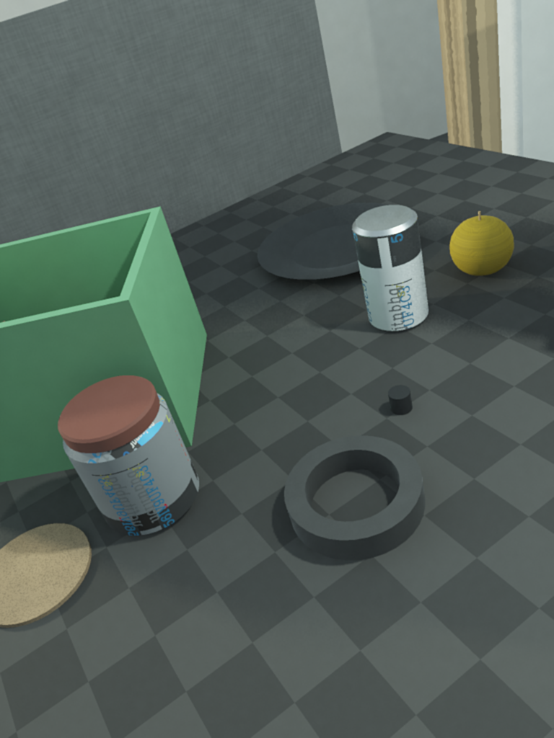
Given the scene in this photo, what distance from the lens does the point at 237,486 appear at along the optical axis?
57.9 cm

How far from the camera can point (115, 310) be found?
1.791 feet

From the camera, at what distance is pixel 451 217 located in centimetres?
89.6

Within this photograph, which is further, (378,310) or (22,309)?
(22,309)

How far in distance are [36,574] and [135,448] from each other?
5.93 inches

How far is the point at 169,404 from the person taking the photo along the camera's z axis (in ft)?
1.990

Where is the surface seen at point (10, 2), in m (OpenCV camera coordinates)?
(-1.170, -1.611, 2.860)

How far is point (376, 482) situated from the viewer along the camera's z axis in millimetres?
544

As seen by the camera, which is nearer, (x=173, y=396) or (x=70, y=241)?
(x=173, y=396)

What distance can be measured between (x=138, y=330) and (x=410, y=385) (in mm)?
263

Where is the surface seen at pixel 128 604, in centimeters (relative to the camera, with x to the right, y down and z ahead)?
(-11.5, 18.3, 50.5)

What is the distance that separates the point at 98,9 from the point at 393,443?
2.997 feet

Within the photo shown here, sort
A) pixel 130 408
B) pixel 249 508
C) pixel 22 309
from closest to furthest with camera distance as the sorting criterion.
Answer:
pixel 130 408
pixel 249 508
pixel 22 309

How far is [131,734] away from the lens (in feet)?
1.385

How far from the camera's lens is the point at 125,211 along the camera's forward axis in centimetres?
121.6

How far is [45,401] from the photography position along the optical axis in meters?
0.603

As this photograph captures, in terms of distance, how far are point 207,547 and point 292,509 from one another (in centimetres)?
8.0
